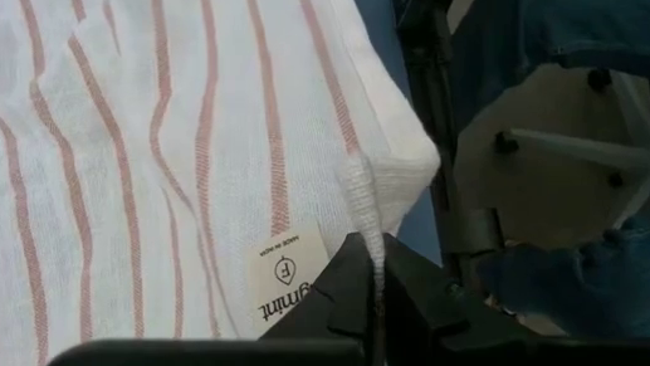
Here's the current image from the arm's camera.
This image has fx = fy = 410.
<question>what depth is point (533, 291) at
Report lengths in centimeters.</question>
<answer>56.5 cm</answer>
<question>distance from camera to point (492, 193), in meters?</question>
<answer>1.073 m</answer>
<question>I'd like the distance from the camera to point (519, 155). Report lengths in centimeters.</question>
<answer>110.9 cm</answer>
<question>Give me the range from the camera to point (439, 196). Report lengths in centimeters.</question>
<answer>26.1 cm</answer>
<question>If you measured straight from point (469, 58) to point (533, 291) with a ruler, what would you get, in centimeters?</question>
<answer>36.7 cm</answer>
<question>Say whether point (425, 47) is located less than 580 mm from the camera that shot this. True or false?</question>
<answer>True</answer>
